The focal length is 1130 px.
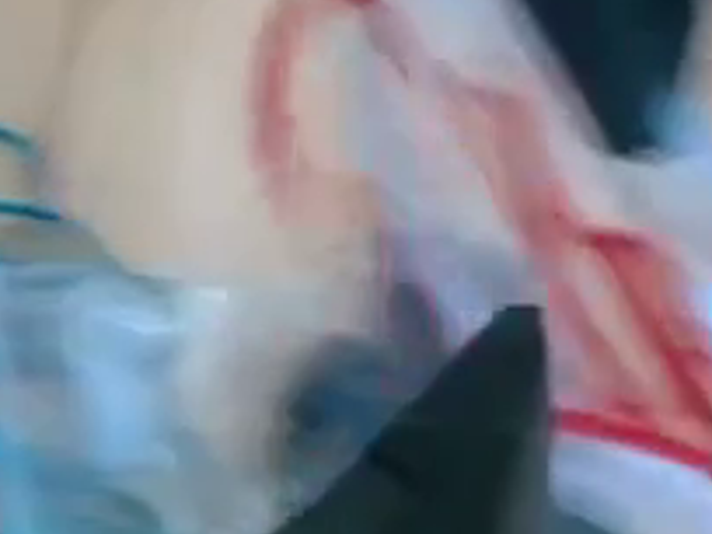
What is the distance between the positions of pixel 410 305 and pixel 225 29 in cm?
11.6

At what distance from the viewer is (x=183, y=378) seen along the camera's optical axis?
1.105ft

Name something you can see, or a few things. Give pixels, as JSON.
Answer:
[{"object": "red band", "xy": [347, 82]}]

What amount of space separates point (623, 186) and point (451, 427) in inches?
13.82

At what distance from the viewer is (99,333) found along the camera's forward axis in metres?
0.333

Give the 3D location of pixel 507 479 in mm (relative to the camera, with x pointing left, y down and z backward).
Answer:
(-10, 13, -72)

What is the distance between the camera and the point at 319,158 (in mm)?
384

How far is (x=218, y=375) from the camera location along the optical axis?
34.1 centimetres

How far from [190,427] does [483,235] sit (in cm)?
11.8

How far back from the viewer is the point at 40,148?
0.358m

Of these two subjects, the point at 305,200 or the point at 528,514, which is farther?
the point at 305,200

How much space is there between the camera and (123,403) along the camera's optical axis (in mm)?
328

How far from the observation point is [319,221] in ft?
1.226

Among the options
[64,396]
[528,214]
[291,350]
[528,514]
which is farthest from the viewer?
[528,214]

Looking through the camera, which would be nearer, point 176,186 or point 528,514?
point 528,514

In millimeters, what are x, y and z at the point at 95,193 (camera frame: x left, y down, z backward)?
(76, -23, -357)

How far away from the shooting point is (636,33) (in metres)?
0.162

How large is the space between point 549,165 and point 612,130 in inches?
9.51
